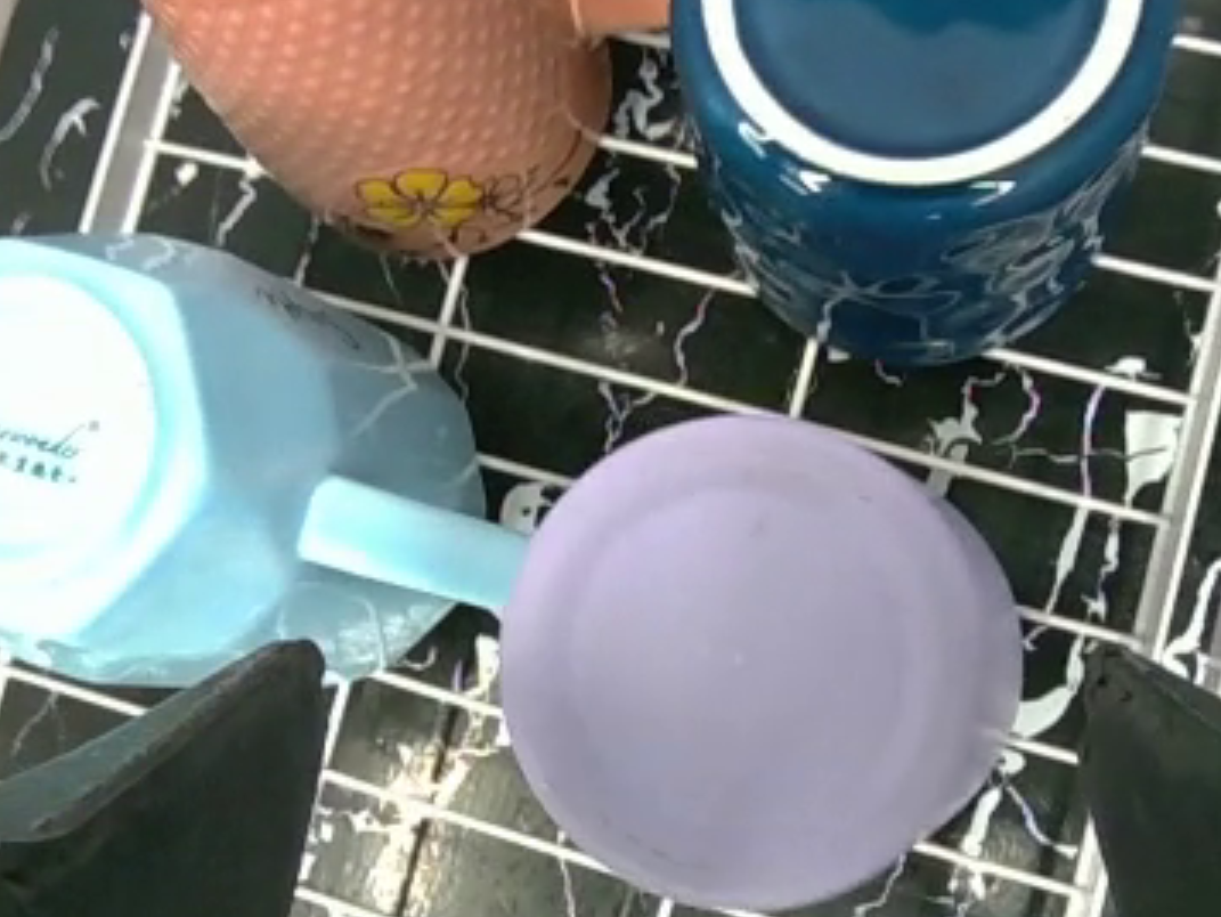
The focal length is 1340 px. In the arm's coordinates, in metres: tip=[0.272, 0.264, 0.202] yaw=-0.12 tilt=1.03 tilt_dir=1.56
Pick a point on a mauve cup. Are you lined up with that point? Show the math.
Mauve cup: pixel (757, 634)
Where the gripper would land if lowered straight down: (713, 687)
Error right in the picture ≈ 0.005 m
Error up in the picture ≈ 0.006 m
Picture right, in the arm's axes = (cos(yaw), sin(yaw)) = (cos(-0.12), sin(-0.12)) = (0.993, -0.120)
Picture up, in the arm's axes = (-sin(yaw), cos(yaw)) = (0.120, 0.993)
Move = error right × picture right + error up × picture up = 0.005 × (0.993, -0.120) + 0.006 × (0.120, 0.993) = (0.006, 0.005) m
Target = tip + move = (0.272, 0.264) + (0.006, 0.005) = (0.278, 0.269) m
Distance to move = √(0.006² + 0.005²) = 0.008 m
Lined up (within 0.02 m)? 0.008 < 0.02, so yes
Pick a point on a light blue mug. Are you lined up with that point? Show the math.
Light blue mug: pixel (152, 463)
Where the gripper would land if lowered straight down: (713, 687)
Error right in the picture ≈ -0.088 m
Error up in the picture ≈ 0.033 m
Picture right, in the arm's axes = (cos(yaw), sin(yaw)) = (cos(-0.12), sin(-0.12)) = (0.993, -0.120)
Picture up, in the arm's axes = (-sin(yaw), cos(yaw)) = (0.120, 0.993)
Move = error right × picture right + error up × picture up = -0.088 × (0.993, -0.120) + 0.033 × (0.120, 0.993) = (-0.083, 0.043) m
Target = tip + move = (0.272, 0.264) + (-0.083, 0.043) = (0.189, 0.307) m
Distance to move = √((-0.083)² + 0.043²) = 0.093 m
Lined up (within 0.02 m)? 0.093 ≥ 0.02, so no
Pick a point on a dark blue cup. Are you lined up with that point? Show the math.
Dark blue cup: pixel (925, 1)
Where the gripper would land if lowered straight down: (713, 687)
Error right in the picture ≈ 0.028 m
Error up in the picture ≈ 0.109 m
Picture right, in the arm's axes = (cos(yaw), sin(yaw)) = (cos(-0.12), sin(-0.12)) = (0.993, -0.120)
Picture up, in the arm's axes = (-sin(yaw), cos(yaw)) = (0.120, 0.993)
Move = error right × picture right + error up × picture up = 0.028 × (0.993, -0.120) + 0.109 × (0.120, 0.993) = (0.041, 0.105) m
Target = tip + move = (0.272, 0.264) + (0.041, 0.105) = (0.313, 0.369) m
Distance to move = √(0.041² + 0.105²) = 0.113 m
Lined up (within 0.02 m)? 0.113 ≥ 0.02, so no
